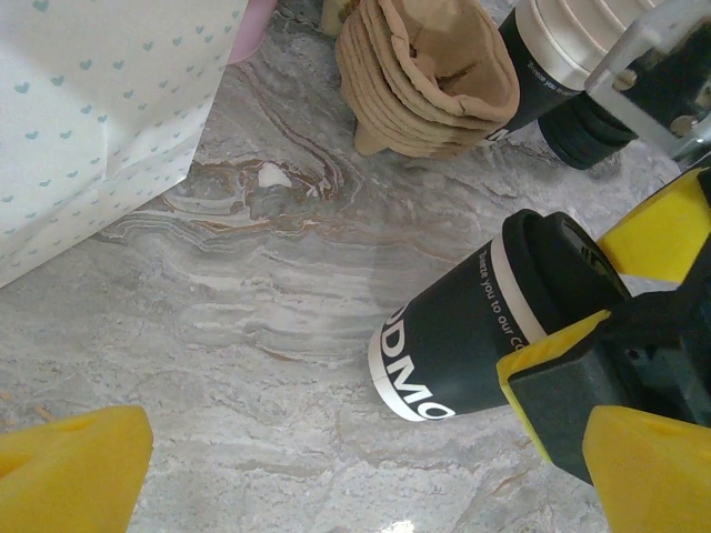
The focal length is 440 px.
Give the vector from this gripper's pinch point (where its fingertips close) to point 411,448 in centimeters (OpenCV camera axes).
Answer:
(2.9, 7.4, 16.8)

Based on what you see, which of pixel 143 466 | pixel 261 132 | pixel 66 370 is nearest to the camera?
pixel 143 466

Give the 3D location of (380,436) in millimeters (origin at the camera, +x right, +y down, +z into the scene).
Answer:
(11, 99, 254)

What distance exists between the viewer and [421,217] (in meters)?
0.33

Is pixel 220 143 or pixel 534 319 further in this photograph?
pixel 220 143

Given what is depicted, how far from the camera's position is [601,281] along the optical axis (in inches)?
6.78

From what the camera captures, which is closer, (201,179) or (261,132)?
(201,179)

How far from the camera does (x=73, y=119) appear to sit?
0.13m

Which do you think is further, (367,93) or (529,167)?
(529,167)

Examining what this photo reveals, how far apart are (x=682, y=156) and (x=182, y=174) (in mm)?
223

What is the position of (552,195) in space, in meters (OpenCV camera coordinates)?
(0.185, -0.069, 0.418)

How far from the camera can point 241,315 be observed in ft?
0.78

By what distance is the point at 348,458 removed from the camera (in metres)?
0.24

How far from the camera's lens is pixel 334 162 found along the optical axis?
0.30 metres

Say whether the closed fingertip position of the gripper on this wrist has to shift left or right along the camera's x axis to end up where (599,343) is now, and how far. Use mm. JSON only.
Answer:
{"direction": "right", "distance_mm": 62}

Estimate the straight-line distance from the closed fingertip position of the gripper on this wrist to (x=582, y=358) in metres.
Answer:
0.06

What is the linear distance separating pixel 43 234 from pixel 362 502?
203 millimetres

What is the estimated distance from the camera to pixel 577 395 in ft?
0.40

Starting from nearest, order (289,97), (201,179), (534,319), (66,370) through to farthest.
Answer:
1. (534,319)
2. (66,370)
3. (201,179)
4. (289,97)

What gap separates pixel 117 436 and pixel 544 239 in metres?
0.16

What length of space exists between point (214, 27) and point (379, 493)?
236 millimetres

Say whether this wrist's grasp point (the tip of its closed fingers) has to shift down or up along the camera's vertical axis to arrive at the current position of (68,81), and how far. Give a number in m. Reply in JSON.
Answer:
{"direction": "up", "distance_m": 0.085}

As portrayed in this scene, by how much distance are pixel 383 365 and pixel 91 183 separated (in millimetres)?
158

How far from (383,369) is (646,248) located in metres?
0.14

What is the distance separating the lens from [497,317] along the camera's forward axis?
0.574 feet

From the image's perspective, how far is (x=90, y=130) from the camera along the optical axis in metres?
0.14

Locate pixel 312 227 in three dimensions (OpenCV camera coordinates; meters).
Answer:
(-0.031, -0.026, 0.278)
